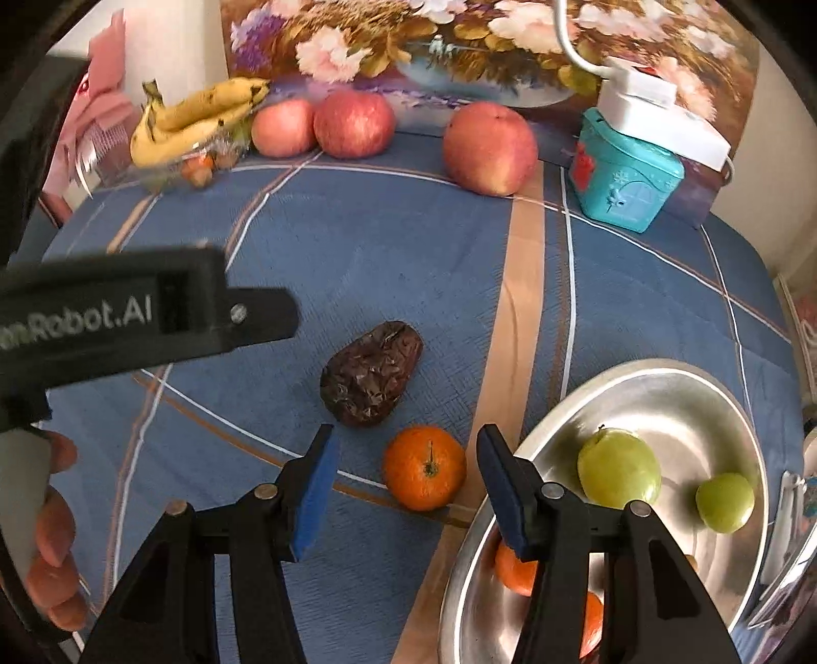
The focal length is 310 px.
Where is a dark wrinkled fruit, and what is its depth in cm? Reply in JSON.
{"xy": [364, 379], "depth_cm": 13.0}
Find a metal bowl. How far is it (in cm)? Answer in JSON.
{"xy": [662, 400], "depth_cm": 13.1}
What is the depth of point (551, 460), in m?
0.13
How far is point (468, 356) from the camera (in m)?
0.16
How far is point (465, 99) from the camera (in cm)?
22.3
